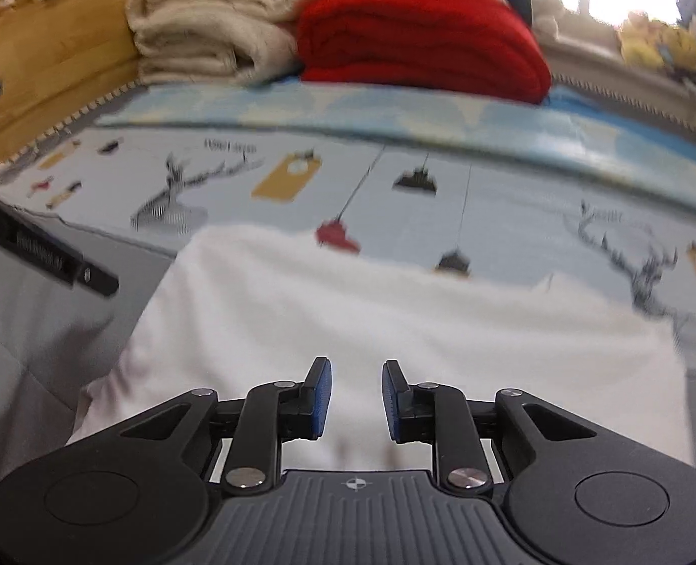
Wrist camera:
Estimate the distance between the camera and point (x=534, y=152). (in cm)
Answer:
~52.2 cm
Now determine: point (x=209, y=242) or point (x=340, y=497), which is farther from the camera?
Answer:
point (x=209, y=242)
Range to point (x=338, y=48)? (in cm)
Answer:
~71.2 cm
At what distance from the camera does point (x=259, y=201) appear? (in cm)
Answer:
~44.4 cm
Point (x=349, y=89) vs point (x=236, y=254), which is nearer the lens?
Answer:
point (x=236, y=254)
